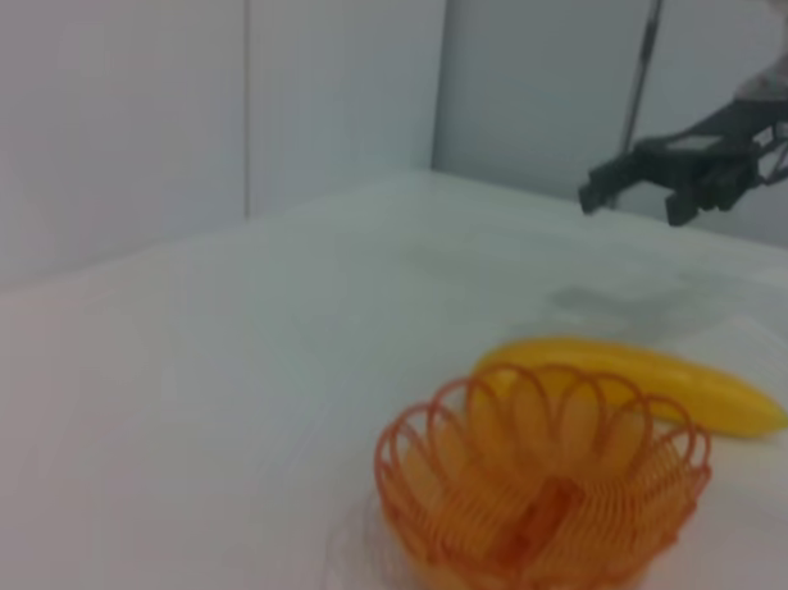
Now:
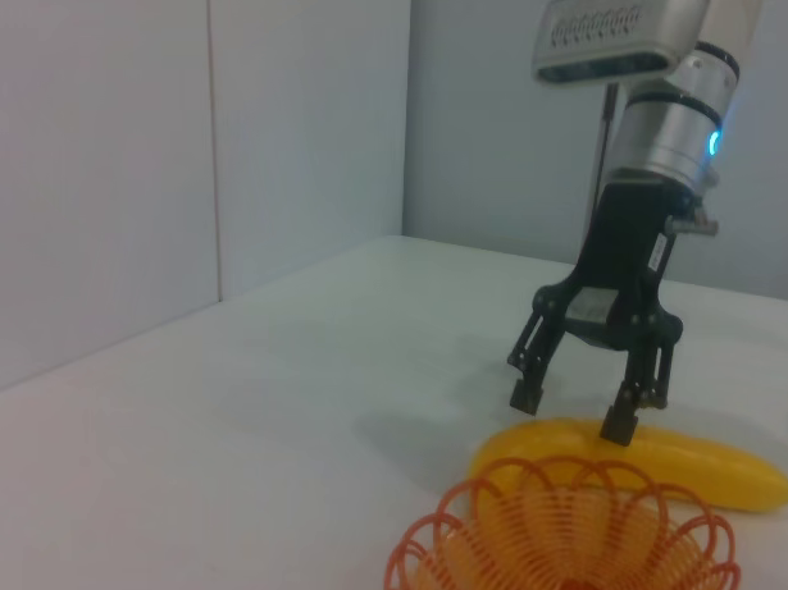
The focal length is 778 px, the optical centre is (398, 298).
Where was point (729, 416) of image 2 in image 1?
[733, 352]
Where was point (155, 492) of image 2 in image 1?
[174, 379]
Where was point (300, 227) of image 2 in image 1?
[328, 151]
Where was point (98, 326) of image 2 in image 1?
[127, 230]
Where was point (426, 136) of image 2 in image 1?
[460, 68]
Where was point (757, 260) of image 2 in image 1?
[784, 210]
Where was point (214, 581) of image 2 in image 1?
[224, 458]
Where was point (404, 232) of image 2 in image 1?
[433, 165]
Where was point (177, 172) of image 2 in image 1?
[209, 84]
